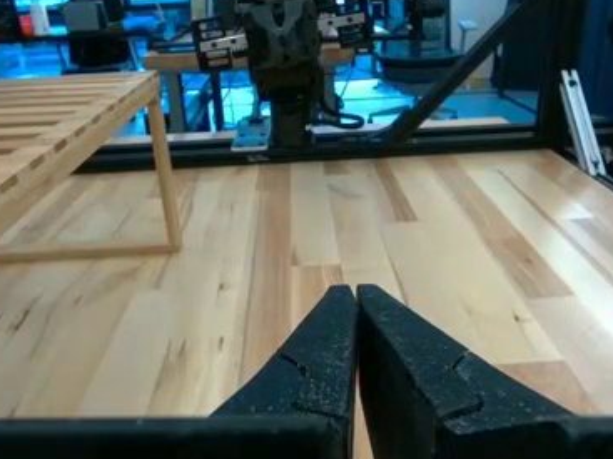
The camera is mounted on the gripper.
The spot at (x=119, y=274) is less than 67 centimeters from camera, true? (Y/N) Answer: Y
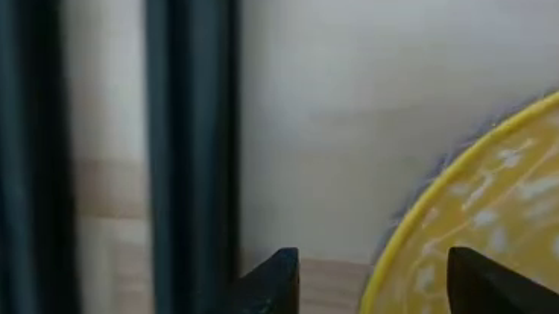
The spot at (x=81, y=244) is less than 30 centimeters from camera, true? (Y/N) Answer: Y
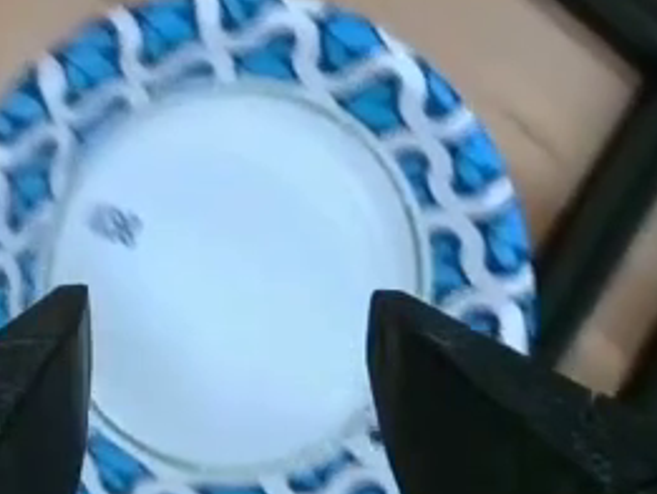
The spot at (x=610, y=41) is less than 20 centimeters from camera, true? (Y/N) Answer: N
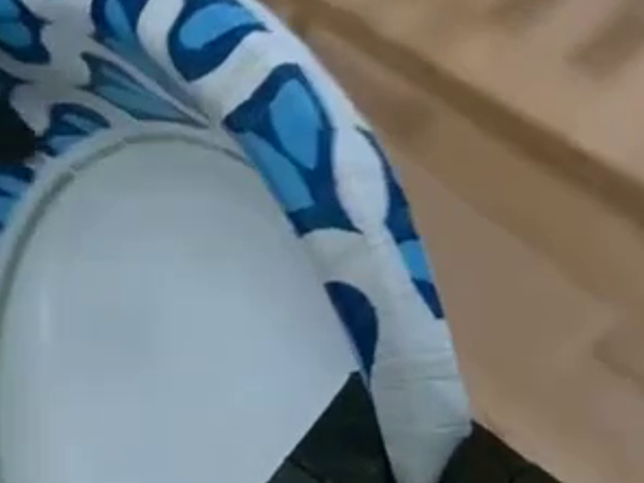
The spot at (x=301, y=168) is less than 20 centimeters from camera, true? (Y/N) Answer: Y
